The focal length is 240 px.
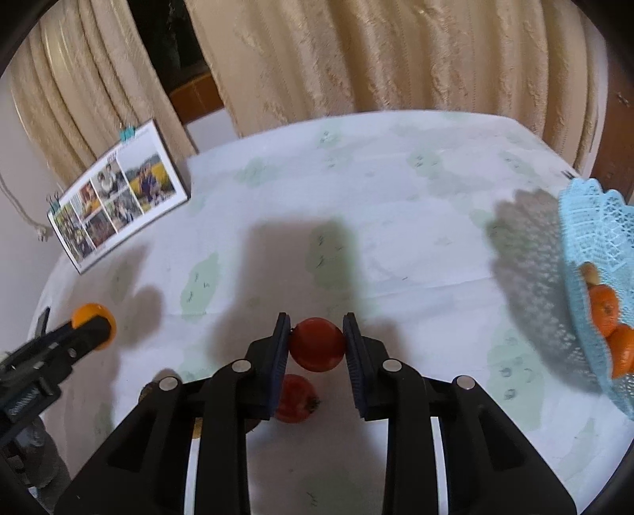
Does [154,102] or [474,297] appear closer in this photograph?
[474,297]

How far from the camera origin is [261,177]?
0.978 ft

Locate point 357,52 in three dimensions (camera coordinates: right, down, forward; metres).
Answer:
(0.092, -0.450, 0.380)

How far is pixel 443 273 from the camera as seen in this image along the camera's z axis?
157 mm

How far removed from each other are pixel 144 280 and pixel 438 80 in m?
0.654

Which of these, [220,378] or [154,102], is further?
[154,102]

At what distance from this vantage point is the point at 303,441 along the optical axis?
0.111m

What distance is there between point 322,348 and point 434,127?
350 mm

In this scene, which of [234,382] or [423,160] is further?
[423,160]

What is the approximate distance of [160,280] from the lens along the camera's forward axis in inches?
8.93

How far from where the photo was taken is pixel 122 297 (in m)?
0.228

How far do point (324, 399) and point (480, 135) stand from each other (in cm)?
38.4

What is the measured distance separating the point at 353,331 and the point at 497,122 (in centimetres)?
44.7

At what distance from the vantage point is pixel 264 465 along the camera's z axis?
0.104 metres

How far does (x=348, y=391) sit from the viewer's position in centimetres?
12.6

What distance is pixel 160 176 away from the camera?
29.3cm

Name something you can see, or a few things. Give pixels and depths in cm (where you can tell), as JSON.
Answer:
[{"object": "small red fruit", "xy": [317, 344], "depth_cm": 10.6}, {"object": "light blue lace basket", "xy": [594, 222]}]

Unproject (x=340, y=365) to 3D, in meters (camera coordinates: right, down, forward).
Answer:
(0.015, 0.063, 0.136)
